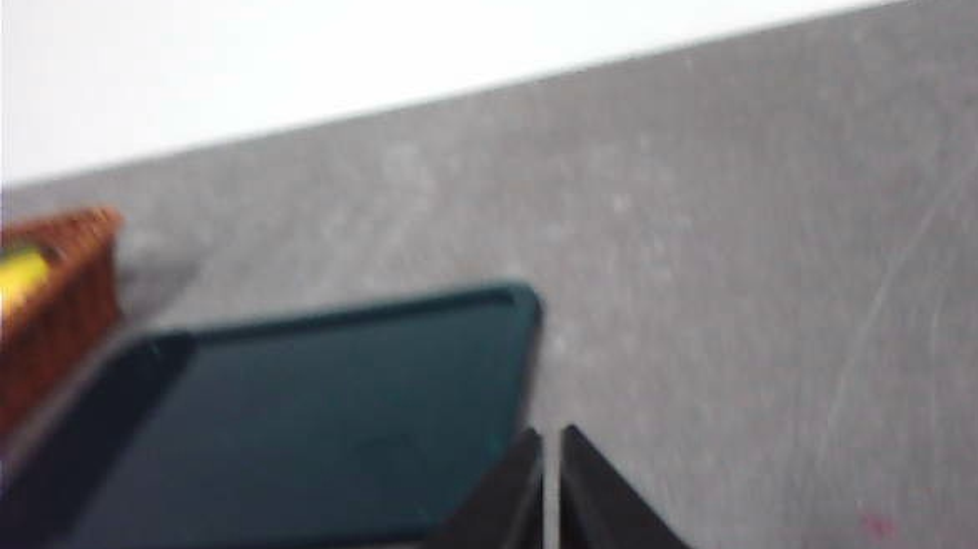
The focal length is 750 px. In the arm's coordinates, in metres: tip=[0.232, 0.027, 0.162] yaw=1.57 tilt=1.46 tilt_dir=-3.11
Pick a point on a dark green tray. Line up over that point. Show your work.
Dark green tray: at (339, 428)
Going straight down, the gripper lands: below the image
Error right in the image ~ -0.137 m
Error up in the image ~ 0.187 m
Image right, in the arm's axes = (cos(yaw), sin(yaw)) = (cos(1.57), sin(1.57)) = (0.001, 1.000)
Image up, in the arm's axes = (-sin(yaw), cos(yaw)) = (-1.000, 0.001)
Move = error right * image right + error up * image up = -0.137 * (0.001, 1.000) + 0.187 * (-1.000, 0.001) = (-0.187, -0.137) m
Goal = tip + move = (0.232, 0.027) + (-0.187, -0.137) = (0.045, -0.110) m
Distance to move = sqrt((-0.187)**2 + (-0.137)**2) = 0.232 m
Lined up already (within 0.02 m)? 0.232 >= 0.02, so no
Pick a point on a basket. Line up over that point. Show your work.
Basket: at (64, 316)
Going straight down, the gripper lands: below the image
Error right in the image ~ -0.325 m
Error up in the image ~ 0.300 m
Image right, in the arm's axes = (cos(yaw), sin(yaw)) = (cos(1.57), sin(1.57)) = (0.001, 1.000)
Image up, in the arm's axes = (-sin(yaw), cos(yaw)) = (-1.000, 0.001)
Move = error right * image right + error up * image up = -0.325 * (0.001, 1.000) + 0.300 * (-1.000, 0.001) = (-0.300, -0.325) m
Goal = tip + move = (0.232, 0.027) + (-0.300, -0.325) = (-0.068, -0.298) m
Distance to move = sqrt((-0.300)**2 + (-0.325)**2) = 0.442 m
Lined up already (within 0.02 m)? 0.442 >= 0.02, so no
